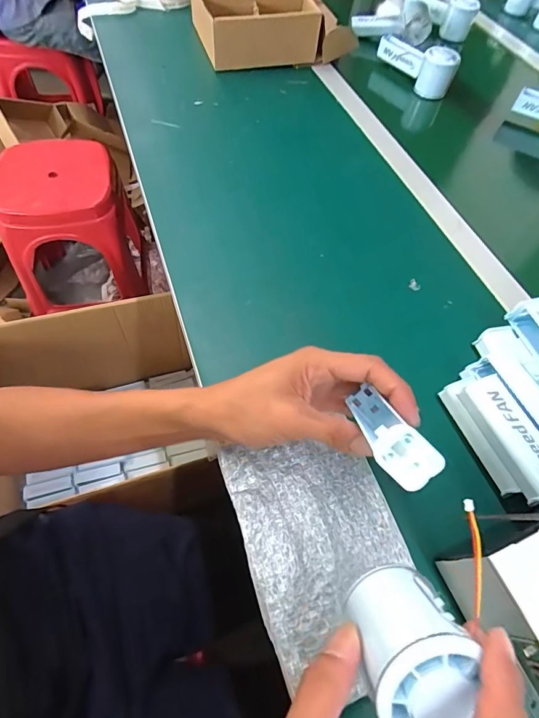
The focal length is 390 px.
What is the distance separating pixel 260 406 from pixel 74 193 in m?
0.859

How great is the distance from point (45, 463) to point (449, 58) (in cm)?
82.3

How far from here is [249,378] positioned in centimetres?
29.5

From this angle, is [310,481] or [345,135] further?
[345,135]

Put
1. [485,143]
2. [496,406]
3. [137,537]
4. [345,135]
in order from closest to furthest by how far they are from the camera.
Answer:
[496,406]
[137,537]
[345,135]
[485,143]

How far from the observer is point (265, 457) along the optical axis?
13.29 inches

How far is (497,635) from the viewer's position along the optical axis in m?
0.186

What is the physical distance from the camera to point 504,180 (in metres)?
1.822

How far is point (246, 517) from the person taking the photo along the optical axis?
12.26 inches

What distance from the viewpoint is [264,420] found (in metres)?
0.276

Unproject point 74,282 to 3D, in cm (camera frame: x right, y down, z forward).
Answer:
(-65.1, -25.1, 127.5)

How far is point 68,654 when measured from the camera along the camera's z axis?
360 mm

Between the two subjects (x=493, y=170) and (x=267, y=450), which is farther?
(x=493, y=170)

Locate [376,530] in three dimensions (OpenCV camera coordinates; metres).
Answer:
(0.084, 0.137, 0.321)

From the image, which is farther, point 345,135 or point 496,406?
point 345,135

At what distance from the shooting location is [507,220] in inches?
76.68

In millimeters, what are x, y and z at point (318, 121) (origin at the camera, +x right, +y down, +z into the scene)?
(76, -374, 615)

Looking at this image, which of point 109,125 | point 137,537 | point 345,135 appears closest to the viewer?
point 137,537

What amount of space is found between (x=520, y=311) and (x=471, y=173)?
1831mm

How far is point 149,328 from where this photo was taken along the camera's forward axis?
0.822 m

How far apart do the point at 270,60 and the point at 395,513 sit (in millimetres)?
722

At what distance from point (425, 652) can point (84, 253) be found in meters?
1.455

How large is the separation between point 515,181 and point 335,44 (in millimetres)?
1526
